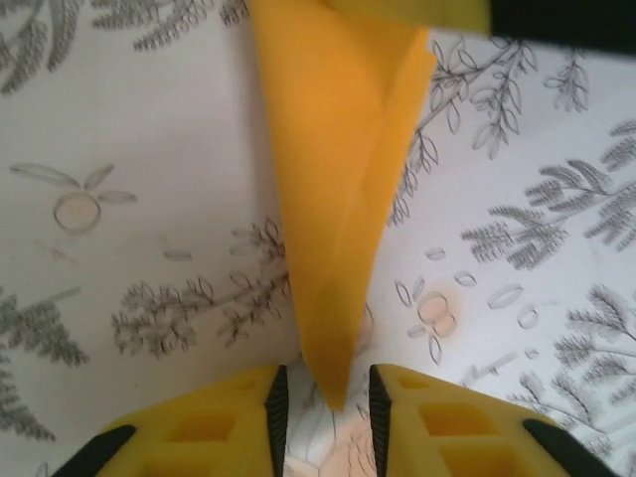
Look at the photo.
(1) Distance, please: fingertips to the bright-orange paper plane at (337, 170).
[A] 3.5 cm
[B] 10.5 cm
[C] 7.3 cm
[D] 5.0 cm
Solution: D
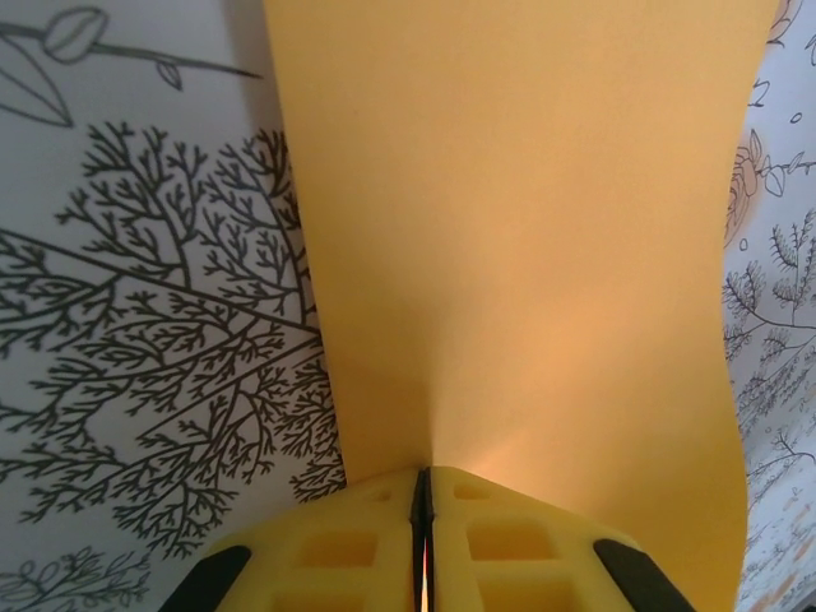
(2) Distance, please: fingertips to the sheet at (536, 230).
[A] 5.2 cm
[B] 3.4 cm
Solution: A
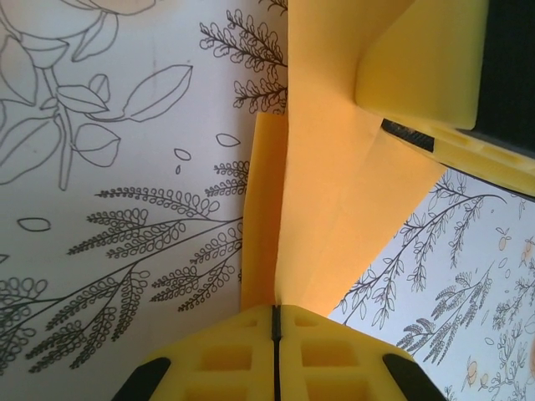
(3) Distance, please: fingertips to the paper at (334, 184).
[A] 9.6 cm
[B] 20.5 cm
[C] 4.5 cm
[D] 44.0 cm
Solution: C
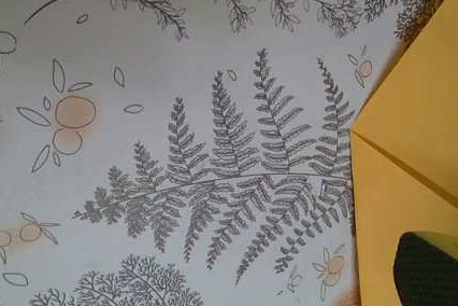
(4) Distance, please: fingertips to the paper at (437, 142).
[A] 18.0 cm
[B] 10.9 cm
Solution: A
